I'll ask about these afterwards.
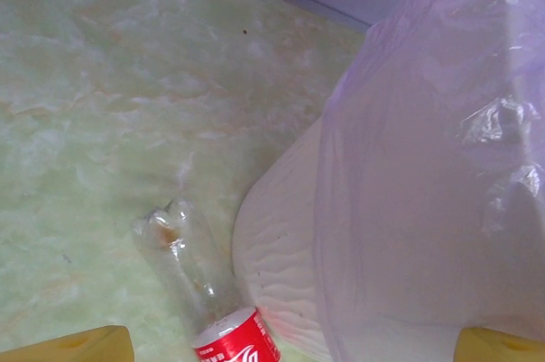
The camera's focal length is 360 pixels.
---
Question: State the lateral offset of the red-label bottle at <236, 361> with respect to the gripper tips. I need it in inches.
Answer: The lateral move that lines the hand up with the red-label bottle at <236, 361> is 1.7 inches left.

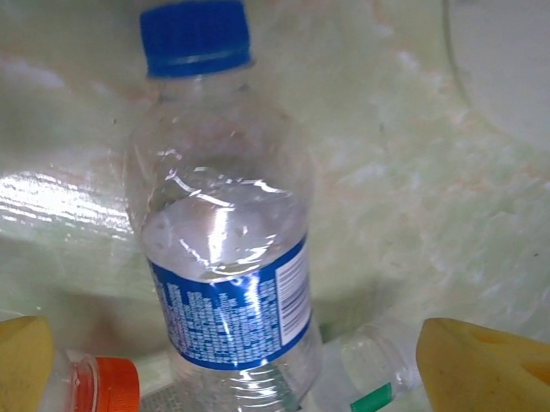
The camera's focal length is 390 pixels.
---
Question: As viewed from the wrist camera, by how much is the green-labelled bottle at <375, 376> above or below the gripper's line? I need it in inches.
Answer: From the hand camera's perspective, the green-labelled bottle at <375, 376> is offset from the gripper centerline by 4.6 inches down.

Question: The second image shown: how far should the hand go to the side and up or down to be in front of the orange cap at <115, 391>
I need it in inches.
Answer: The horizontal and vertical correction to target the orange cap at <115, 391> is 1.8 inches left and 2.6 inches down.

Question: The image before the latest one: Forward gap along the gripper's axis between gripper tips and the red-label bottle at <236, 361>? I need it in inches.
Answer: Measured along the approach axis, the fingertips are short of the red-label bottle at <236, 361> by 4.5 inches.

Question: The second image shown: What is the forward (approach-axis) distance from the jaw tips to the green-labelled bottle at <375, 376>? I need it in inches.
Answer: Ignoring sideways offset, the green-labelled bottle at <375, 376> is ahead of the fingertips along the gripper's axis by 2.6 inches.

